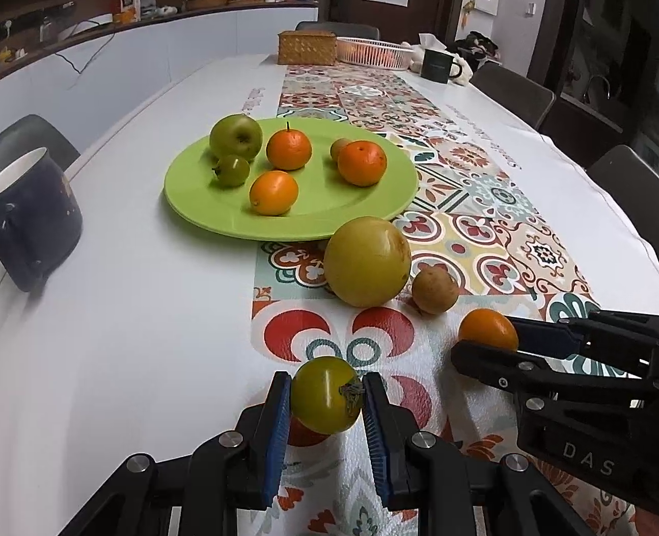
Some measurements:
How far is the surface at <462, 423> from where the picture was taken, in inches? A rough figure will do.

5

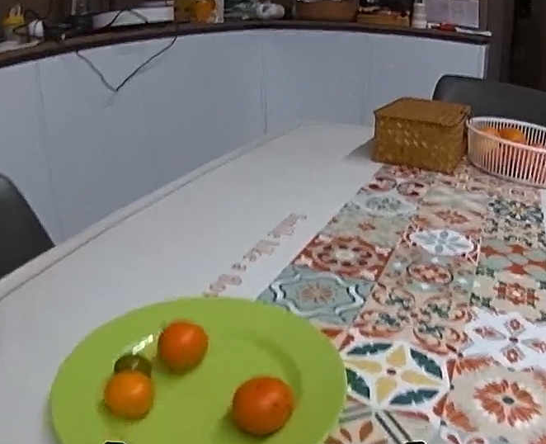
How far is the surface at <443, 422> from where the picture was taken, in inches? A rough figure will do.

13

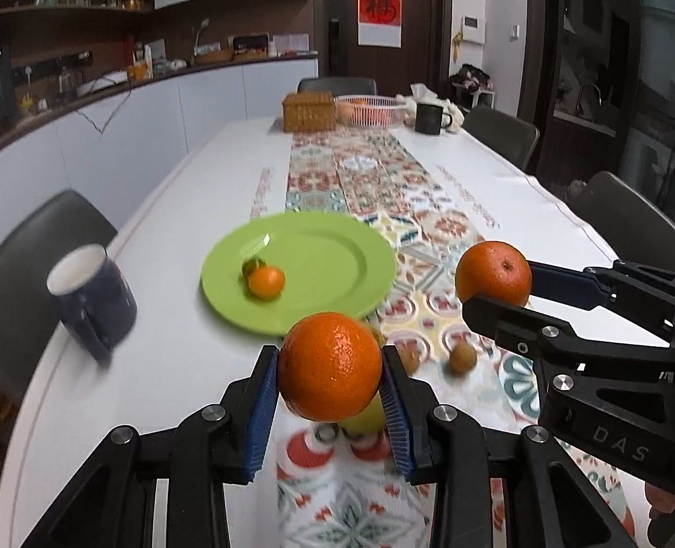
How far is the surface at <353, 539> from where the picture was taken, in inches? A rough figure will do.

6

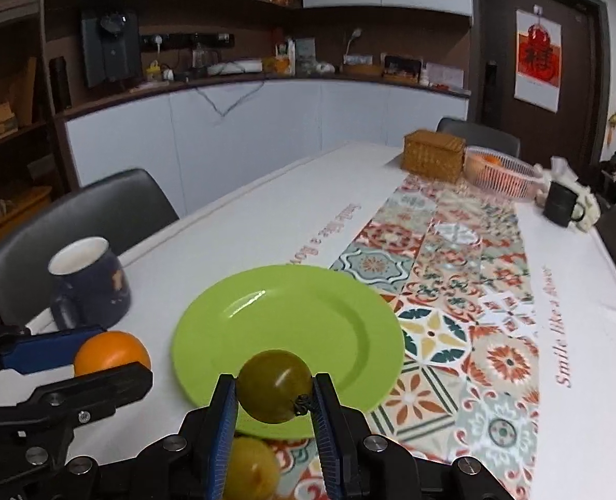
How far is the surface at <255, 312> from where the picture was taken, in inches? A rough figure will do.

13

